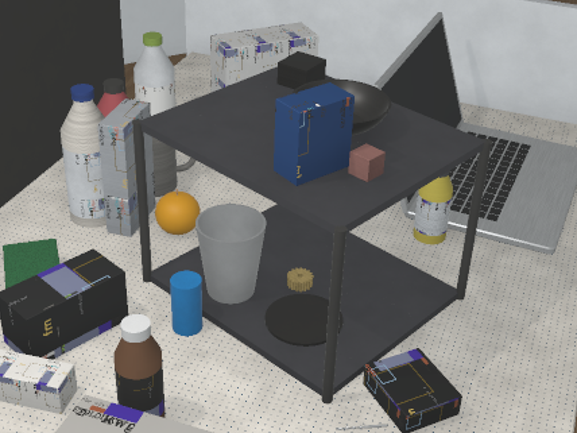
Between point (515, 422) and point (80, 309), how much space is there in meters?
0.517

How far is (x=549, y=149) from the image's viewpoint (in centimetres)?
152.7

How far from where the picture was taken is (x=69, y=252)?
125.0 centimetres

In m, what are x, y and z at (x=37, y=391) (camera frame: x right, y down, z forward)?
(-0.272, 0.190, 0.986)

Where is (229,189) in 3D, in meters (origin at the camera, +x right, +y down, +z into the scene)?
(-0.091, -0.042, 1.404)

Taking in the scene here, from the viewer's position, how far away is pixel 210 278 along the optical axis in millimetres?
1134

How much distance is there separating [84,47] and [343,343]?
3.162 ft

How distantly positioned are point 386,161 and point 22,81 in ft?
2.796

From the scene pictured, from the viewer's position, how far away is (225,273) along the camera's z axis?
1.116 m

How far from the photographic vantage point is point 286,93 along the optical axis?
3.792 feet

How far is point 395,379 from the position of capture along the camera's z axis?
101.5cm

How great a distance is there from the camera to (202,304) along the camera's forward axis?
1148mm

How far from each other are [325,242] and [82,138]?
0.362 meters

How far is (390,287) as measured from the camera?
3.902 feet
